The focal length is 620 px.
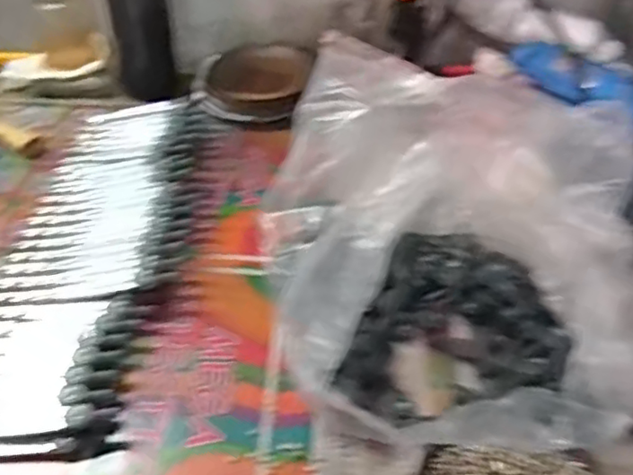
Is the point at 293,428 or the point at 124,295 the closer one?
the point at 293,428

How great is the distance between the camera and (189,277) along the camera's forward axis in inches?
17.95

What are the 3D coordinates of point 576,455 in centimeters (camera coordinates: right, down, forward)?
(14.4, 12.1, 36.0)

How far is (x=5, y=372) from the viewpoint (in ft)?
1.286

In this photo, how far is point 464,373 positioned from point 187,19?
1.486 feet

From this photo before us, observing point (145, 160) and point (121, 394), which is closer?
point (121, 394)

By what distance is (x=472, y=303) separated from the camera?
0.446 m

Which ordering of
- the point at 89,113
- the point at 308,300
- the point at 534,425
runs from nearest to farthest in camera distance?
1. the point at 534,425
2. the point at 308,300
3. the point at 89,113

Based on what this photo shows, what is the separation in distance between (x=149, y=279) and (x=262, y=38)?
14.18 inches

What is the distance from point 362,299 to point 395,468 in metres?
0.105

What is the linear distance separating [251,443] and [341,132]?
0.242m

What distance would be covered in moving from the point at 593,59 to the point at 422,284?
0.329 m

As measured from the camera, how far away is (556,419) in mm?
368

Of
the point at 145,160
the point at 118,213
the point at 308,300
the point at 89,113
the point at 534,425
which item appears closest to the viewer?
the point at 534,425

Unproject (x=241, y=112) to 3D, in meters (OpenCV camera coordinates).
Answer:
(-0.077, -0.127, 0.631)

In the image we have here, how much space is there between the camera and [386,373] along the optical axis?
40.4 cm

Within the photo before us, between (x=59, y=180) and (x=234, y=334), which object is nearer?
(x=234, y=334)

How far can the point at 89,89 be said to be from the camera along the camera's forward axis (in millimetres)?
677

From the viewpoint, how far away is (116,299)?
1.393ft

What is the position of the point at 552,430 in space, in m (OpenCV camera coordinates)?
(0.133, 0.109, 0.366)

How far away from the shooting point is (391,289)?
0.441 meters

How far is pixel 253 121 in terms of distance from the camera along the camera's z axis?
2.062 ft

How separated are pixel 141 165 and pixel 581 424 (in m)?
0.386
